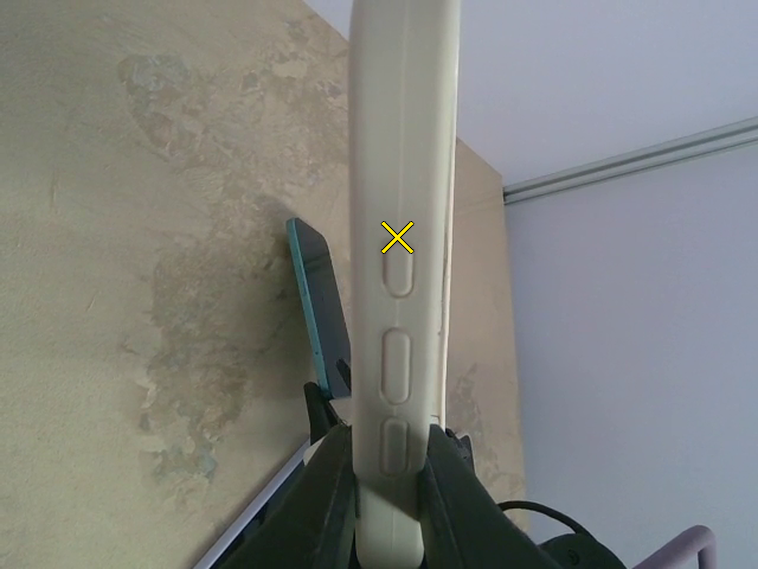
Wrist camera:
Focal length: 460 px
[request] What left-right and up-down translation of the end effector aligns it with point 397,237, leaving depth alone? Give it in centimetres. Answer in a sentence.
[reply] The gripper is lined up with point 397,237 once it moves 0.1 cm right and 5.3 cm up.
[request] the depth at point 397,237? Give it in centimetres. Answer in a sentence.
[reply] Point 397,237 has a depth from the camera of 5.6 cm.
